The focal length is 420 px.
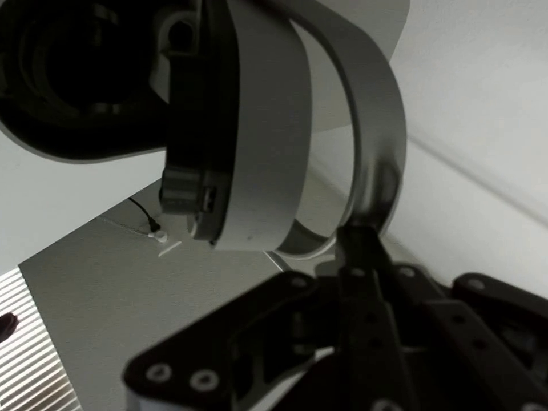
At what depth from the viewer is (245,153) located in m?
0.158

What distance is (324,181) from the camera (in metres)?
1.154

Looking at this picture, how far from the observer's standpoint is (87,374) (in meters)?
0.915

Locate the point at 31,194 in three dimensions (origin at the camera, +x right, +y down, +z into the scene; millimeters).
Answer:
(-311, -14, 546)

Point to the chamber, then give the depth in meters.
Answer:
[85,75], 0.222 meters

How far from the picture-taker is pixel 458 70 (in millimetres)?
596

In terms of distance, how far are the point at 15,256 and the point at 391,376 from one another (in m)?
0.642

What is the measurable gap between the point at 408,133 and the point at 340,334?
725 mm

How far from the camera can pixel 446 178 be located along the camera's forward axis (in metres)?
0.746

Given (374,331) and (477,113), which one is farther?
(477,113)

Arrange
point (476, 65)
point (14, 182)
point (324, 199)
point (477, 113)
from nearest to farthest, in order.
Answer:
point (14, 182) < point (476, 65) < point (477, 113) < point (324, 199)

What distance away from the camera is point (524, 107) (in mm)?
542

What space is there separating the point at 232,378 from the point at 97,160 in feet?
0.603

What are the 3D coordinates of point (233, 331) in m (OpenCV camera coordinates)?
(-0.009, 0.029, 0.098)

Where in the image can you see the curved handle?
(379,125)

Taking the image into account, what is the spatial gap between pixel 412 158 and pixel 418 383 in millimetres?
754

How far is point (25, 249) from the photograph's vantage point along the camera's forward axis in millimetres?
594

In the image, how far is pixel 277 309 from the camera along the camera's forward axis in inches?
4.22
